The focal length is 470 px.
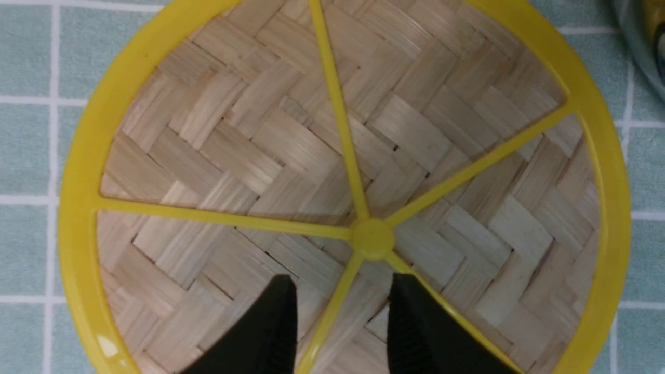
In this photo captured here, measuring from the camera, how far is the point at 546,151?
17.6 centimetres

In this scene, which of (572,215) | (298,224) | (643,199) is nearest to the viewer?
(298,224)

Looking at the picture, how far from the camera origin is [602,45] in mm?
195

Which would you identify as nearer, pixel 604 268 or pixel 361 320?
pixel 361 320

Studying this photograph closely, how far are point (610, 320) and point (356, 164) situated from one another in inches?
4.76

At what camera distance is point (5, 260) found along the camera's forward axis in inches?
7.14

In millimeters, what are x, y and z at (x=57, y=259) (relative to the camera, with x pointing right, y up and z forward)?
(-107, -26, 183)

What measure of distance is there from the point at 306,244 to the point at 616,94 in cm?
14.5

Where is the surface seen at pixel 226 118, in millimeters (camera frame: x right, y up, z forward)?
(-37, 26, 162)

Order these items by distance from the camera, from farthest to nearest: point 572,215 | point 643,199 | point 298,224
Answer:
point 643,199, point 572,215, point 298,224

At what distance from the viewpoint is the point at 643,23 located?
0.160 metres

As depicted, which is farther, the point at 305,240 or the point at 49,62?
the point at 49,62

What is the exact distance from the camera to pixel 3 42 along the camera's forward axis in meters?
0.180

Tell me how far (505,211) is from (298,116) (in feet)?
0.267

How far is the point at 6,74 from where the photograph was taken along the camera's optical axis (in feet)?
0.590

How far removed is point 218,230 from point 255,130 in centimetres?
3.6

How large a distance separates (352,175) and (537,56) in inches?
3.43

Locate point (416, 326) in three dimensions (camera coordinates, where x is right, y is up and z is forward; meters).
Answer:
(0.016, -0.025, 0.089)

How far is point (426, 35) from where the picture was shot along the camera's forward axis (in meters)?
0.172

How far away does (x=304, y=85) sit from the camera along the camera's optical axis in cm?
16.3

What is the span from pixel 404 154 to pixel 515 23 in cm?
7.0

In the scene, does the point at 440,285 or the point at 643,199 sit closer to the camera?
the point at 440,285

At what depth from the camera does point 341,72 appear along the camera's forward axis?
0.165 meters
